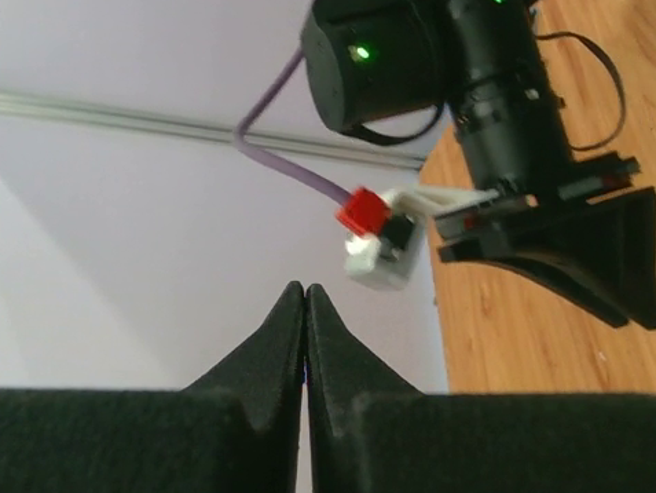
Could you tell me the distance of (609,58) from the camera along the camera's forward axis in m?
0.639

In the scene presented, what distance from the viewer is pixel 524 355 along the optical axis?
2.443 ft

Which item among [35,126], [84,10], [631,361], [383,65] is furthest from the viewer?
[35,126]

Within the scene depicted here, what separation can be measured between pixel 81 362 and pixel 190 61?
0.517 m

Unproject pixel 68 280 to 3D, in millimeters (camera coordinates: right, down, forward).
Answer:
(-407, 53, 915)

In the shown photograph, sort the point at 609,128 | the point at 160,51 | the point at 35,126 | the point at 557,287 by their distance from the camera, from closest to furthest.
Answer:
the point at 557,287 < the point at 609,128 < the point at 160,51 < the point at 35,126

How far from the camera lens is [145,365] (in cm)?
87.6

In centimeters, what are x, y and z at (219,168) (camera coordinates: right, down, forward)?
(-20.4, -14.6, 110.1)

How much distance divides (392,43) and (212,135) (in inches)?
34.28

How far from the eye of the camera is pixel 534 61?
0.312m

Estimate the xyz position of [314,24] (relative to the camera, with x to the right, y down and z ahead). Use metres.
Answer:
(-0.007, -0.114, 0.300)

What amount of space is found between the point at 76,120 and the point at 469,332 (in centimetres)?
78.7

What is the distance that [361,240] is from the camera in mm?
310

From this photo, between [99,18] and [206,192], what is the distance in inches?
13.26

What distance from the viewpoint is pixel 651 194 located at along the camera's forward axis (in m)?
0.322

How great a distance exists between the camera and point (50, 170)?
3.322ft

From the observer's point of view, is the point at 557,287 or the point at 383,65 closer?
the point at 383,65

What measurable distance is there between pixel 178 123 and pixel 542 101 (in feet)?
2.961

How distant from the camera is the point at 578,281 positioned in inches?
12.95

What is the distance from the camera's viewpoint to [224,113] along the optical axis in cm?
109.6

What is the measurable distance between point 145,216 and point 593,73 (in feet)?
2.350

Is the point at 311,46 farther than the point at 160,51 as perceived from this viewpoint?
No
